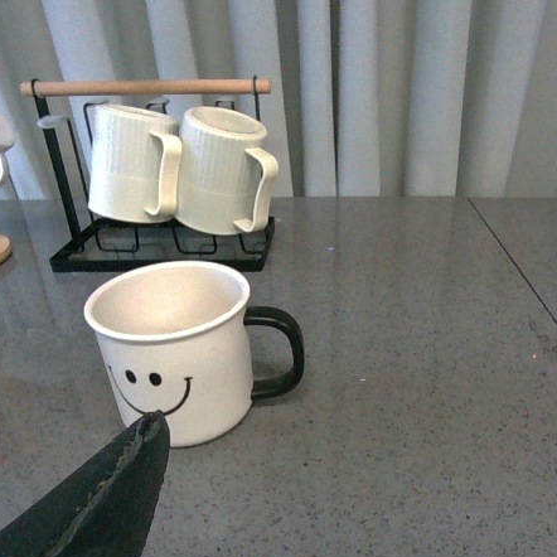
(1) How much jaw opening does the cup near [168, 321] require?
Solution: about 11.0cm
